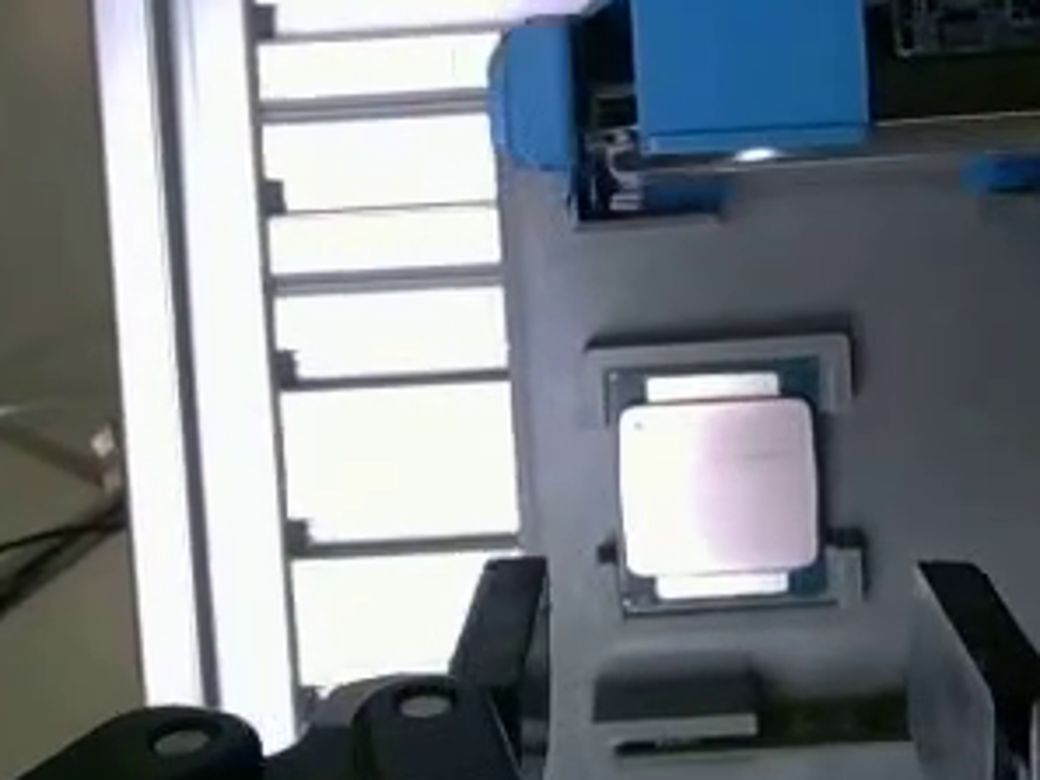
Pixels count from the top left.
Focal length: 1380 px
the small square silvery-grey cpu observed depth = 29.6 centimetres
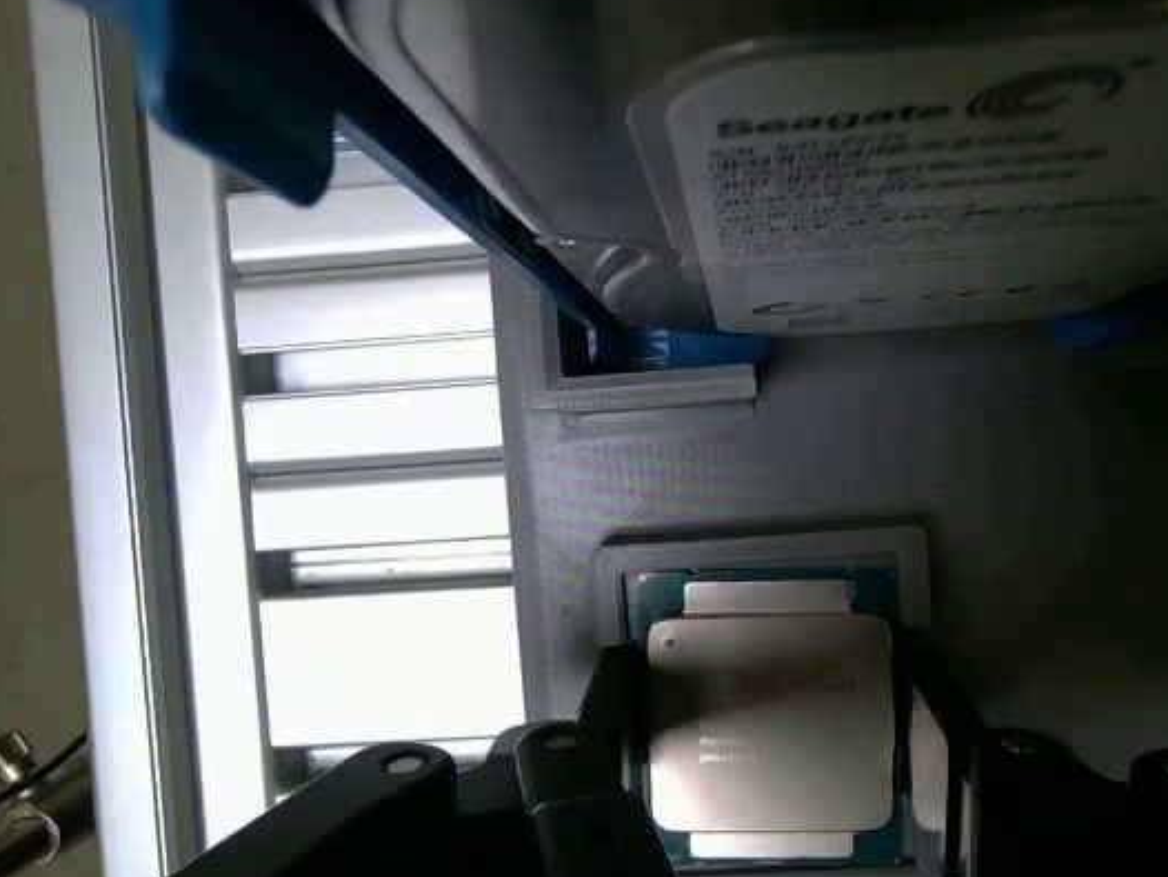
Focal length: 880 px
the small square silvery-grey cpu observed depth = 14.5 centimetres
